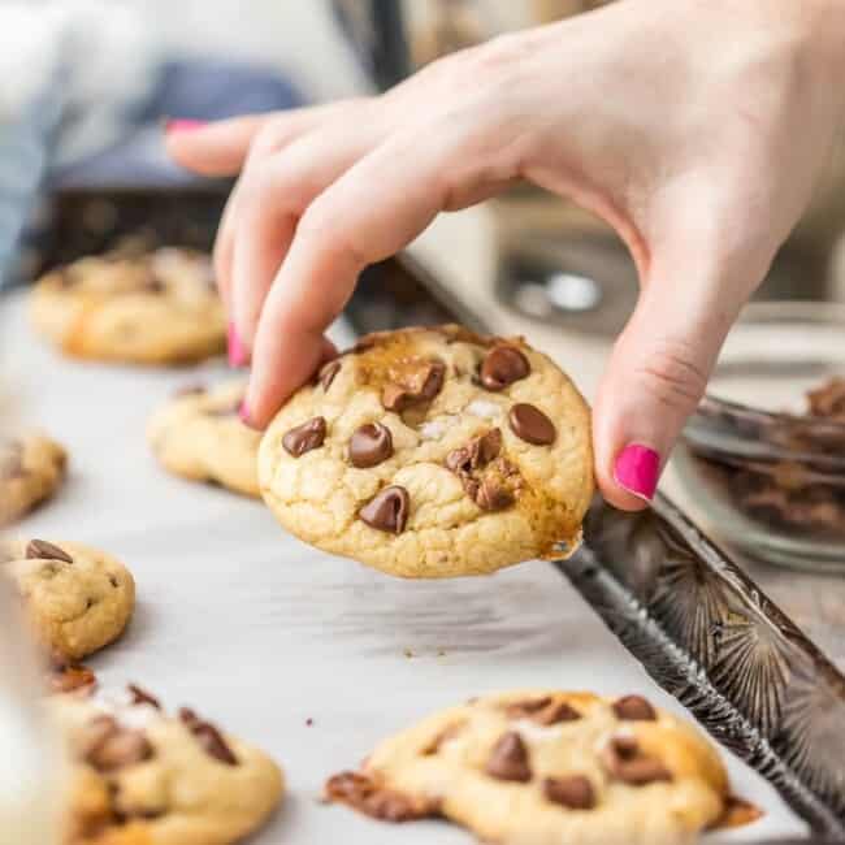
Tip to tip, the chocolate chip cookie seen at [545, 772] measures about 71 millimetres.
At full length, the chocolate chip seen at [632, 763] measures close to 13 millimetres.
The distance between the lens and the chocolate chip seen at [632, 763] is 400 millimetres.
